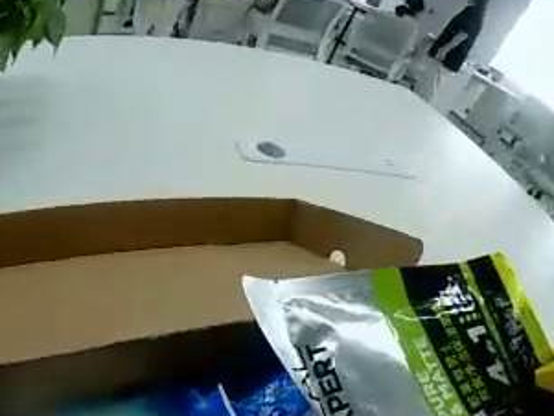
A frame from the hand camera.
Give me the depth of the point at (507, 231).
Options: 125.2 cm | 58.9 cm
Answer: 58.9 cm
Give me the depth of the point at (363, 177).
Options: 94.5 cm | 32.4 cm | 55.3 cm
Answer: 55.3 cm
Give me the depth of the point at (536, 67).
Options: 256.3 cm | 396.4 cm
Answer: 396.4 cm
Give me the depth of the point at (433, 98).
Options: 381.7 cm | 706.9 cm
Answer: 381.7 cm
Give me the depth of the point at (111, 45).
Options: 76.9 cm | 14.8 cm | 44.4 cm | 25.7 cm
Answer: 76.9 cm
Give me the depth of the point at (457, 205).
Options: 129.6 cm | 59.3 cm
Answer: 59.3 cm
